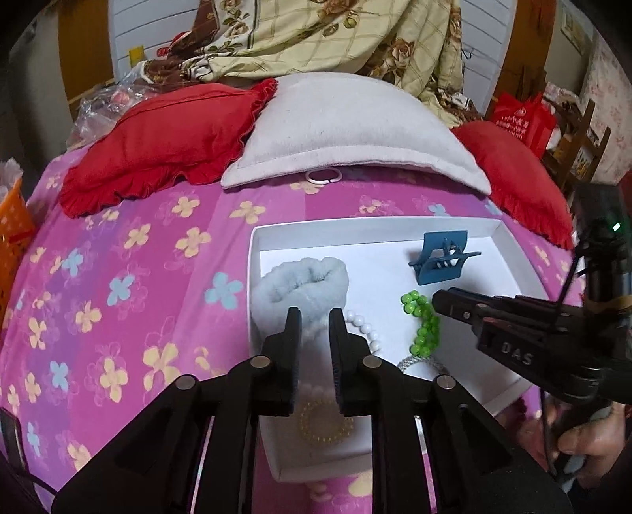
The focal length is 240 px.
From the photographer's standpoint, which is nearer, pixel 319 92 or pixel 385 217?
pixel 385 217

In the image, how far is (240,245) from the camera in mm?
245

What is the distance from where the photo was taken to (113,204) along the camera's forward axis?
266mm

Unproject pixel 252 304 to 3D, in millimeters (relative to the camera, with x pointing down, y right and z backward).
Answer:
(31, -41, -160)

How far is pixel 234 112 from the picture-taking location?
0.30 m

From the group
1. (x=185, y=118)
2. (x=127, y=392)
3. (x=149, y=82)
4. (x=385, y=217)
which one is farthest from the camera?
(x=149, y=82)

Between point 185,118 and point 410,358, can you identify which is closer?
point 410,358

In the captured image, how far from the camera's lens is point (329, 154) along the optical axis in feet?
0.95

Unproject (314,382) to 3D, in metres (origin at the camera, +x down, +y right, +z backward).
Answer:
(0.096, 0.001, -0.172)

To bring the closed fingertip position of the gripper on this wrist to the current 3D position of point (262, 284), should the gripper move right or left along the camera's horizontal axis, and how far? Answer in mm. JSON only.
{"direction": "left", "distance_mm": 35}

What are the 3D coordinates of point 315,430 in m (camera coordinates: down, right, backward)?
(0.126, 0.002, -0.147)

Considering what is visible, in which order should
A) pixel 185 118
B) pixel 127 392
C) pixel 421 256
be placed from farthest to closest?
pixel 185 118 → pixel 421 256 → pixel 127 392

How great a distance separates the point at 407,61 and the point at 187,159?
31.83 inches

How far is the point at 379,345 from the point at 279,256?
12.8cm

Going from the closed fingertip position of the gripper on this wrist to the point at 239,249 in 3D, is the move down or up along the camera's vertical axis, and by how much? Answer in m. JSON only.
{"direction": "up", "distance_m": 0.044}

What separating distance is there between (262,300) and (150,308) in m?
0.13

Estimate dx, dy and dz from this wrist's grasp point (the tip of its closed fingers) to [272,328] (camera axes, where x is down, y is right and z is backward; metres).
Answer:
(0.011, -0.026, -0.026)

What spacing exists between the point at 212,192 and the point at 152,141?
135 mm

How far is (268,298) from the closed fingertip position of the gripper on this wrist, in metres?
0.04

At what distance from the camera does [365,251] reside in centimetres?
25.5

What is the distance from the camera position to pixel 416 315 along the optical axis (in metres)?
0.21

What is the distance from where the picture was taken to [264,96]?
1.027 ft

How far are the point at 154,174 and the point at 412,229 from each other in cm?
35.5

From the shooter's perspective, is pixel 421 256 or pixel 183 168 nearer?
pixel 421 256

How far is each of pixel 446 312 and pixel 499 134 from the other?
52.6 centimetres

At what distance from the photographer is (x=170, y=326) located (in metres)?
0.19

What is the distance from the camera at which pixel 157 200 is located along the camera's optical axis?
28.1 cm
